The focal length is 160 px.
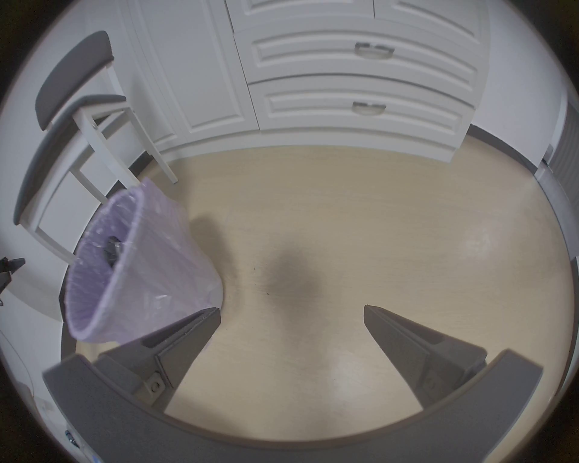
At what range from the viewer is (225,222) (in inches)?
16.82

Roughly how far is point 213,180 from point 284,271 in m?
0.46

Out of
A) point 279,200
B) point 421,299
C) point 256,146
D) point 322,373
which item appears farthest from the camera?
point 256,146

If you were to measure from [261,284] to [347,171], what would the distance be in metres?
0.42

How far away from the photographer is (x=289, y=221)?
0.39m

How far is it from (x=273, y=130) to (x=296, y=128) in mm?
93

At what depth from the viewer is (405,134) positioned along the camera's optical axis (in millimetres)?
423

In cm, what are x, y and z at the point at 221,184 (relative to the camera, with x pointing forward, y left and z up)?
(52.7, 24.8, 17.2)

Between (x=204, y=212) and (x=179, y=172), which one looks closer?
(x=204, y=212)

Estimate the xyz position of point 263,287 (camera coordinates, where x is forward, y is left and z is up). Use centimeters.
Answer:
(31.4, 5.5, -11.6)

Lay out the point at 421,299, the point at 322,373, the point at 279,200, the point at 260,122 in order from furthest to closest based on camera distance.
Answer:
the point at 260,122, the point at 279,200, the point at 421,299, the point at 322,373

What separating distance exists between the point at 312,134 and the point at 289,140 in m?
0.10

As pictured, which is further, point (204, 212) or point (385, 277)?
point (204, 212)

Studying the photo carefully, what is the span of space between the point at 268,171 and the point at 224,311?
45.1cm

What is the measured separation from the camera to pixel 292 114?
0.48m

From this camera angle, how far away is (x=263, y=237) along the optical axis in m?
0.38

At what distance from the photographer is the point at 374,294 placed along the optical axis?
0.27m

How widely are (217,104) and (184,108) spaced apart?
17.8 centimetres

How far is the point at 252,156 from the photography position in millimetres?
602

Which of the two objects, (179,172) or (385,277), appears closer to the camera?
(385,277)

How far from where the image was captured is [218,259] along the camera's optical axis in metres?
0.36

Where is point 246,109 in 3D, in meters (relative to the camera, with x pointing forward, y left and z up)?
(0.484, 0.163, 0.459)

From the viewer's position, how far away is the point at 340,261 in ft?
1.05
